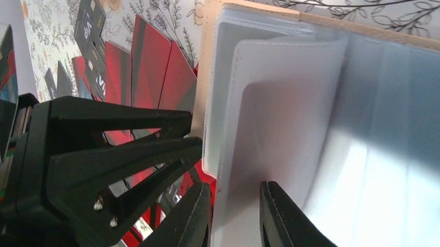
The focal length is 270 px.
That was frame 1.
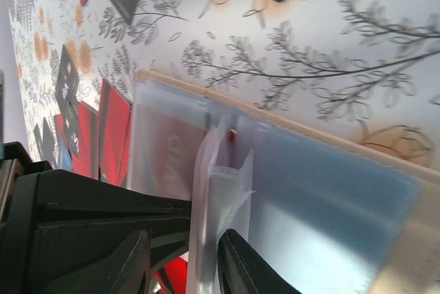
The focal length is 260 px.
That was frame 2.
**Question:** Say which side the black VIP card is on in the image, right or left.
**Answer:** Left.

